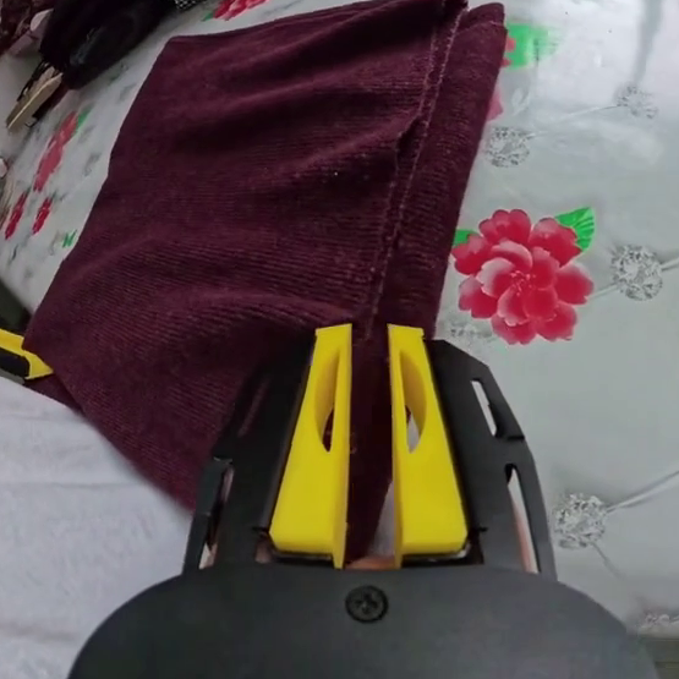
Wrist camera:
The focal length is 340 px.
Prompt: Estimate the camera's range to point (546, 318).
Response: The camera is 175 mm from point (546, 318).

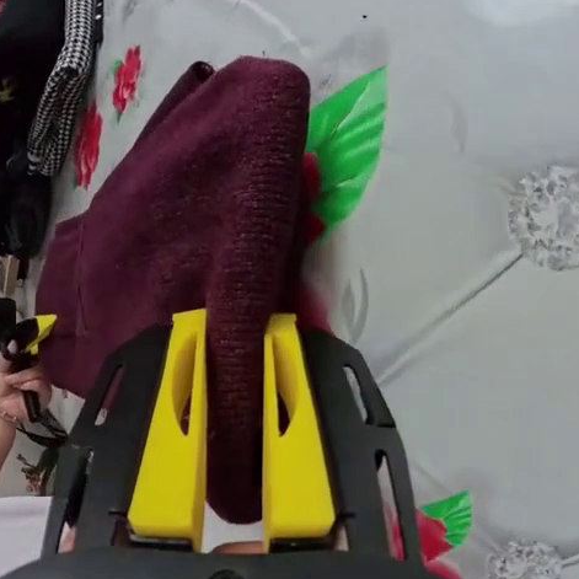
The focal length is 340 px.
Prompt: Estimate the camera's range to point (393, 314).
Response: The camera is 150 mm from point (393, 314).

